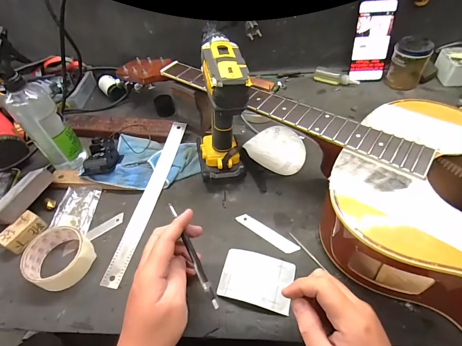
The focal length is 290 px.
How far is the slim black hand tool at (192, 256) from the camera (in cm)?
36.2
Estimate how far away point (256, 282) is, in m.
0.39
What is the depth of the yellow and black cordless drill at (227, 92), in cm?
47.9
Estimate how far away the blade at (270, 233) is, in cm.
44.2
